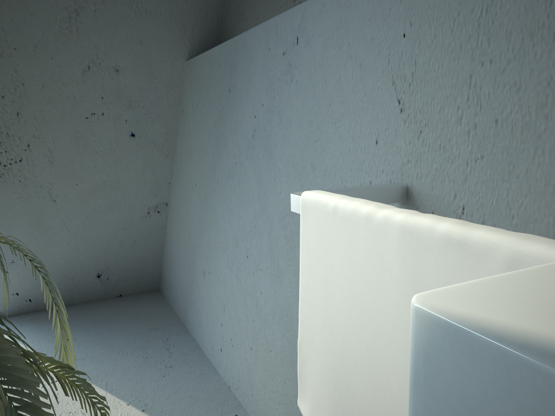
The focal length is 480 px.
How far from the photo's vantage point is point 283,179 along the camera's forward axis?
3.98 ft

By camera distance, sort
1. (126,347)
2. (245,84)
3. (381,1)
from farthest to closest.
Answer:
(126,347), (245,84), (381,1)

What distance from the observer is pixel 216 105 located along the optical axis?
5.32 ft

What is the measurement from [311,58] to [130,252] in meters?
1.87

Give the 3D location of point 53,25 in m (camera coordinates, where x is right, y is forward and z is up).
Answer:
(-0.76, 1.62, 0.62)

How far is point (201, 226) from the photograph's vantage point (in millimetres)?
1932

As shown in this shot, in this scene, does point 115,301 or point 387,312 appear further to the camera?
point 115,301

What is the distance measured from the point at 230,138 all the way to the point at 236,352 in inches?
29.6

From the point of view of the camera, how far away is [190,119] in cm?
193

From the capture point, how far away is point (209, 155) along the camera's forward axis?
1746 mm

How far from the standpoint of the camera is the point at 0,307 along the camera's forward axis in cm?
251

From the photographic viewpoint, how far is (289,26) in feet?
3.62

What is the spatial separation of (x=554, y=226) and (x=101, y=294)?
2.60 meters

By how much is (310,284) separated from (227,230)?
0.98 metres

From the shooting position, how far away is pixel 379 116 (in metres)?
0.84

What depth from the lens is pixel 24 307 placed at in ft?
8.46

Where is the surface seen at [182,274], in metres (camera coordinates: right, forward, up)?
(-0.46, 2.33, -0.32)

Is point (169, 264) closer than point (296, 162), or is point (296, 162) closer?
point (296, 162)

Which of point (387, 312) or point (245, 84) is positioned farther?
point (245, 84)

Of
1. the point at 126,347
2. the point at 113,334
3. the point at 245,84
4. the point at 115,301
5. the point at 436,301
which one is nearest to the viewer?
the point at 436,301

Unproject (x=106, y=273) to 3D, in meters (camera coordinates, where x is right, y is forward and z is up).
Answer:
(-0.94, 2.63, -0.36)

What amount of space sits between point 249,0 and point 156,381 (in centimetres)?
144

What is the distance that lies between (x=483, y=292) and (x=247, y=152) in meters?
1.23
